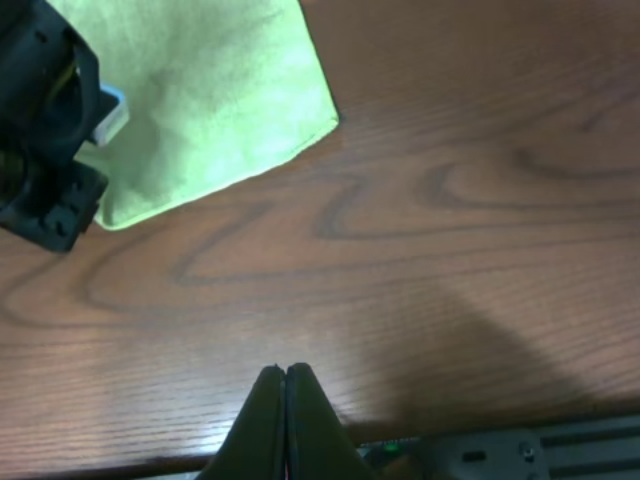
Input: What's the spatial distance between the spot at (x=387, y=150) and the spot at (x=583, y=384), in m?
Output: ~0.233 m
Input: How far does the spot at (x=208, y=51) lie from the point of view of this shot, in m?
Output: ~0.409 m
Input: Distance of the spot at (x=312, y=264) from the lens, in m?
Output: ~0.370 m
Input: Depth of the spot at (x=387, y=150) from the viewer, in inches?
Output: ~14.9 in
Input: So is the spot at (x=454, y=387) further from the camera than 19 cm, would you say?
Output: Yes
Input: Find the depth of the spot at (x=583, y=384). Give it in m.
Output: ~0.338 m
